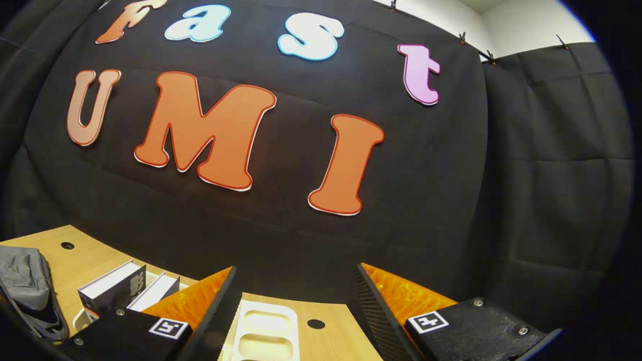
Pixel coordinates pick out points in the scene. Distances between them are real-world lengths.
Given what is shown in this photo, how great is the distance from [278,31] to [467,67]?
75.9 cm

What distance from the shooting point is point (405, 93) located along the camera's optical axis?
2.115 ft

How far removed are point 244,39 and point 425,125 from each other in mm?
635

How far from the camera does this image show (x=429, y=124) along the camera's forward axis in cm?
67.3

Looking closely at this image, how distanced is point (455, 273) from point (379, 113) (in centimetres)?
78.6

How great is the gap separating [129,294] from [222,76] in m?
0.624

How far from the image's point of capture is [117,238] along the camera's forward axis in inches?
20.46

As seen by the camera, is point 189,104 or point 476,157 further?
point 476,157

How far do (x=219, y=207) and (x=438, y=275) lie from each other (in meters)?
0.839

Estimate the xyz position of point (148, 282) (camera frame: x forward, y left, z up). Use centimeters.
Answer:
(30.7, 31.8, -23.0)

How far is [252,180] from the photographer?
578 mm

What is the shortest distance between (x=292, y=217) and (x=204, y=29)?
0.724 metres

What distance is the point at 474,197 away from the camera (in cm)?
74.7

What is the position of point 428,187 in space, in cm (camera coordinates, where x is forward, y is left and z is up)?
(69.4, -35.2, -2.7)

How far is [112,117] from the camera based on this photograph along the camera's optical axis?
466mm

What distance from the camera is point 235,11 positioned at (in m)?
0.519

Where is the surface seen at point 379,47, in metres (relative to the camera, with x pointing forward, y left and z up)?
(0.614, -0.208, 0.481)

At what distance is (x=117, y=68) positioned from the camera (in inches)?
17.47

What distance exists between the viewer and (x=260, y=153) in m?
0.573
